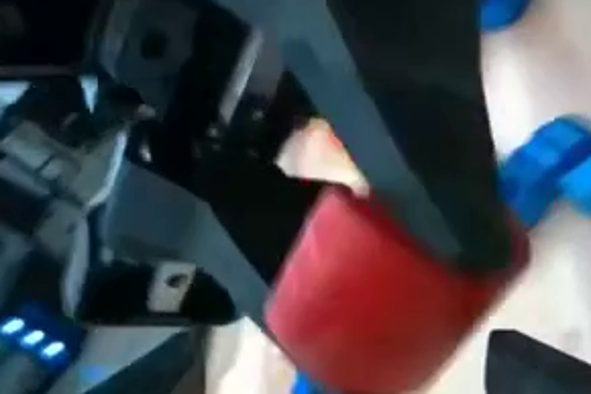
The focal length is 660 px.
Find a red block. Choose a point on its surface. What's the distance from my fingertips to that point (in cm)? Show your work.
Where the fingertips would meet: pixel (344, 365), depth ≈ 11.0 cm
Red block: pixel (373, 311), depth ≈ 10.1 cm
Ahead = object depth − fingertip depth = 10.1 − 11.0 = -0.9 cm
Right of the fingertips ≈ 0.4 cm
Down from the fingertips ≈ -1.0 cm
Total distance = √(ahead² + right² + down²) = √((-0.9)² + 0.4² + (-1.0)²) = 1.4 cm
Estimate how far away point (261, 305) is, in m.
0.131
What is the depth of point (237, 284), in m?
0.138
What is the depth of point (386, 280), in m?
0.098
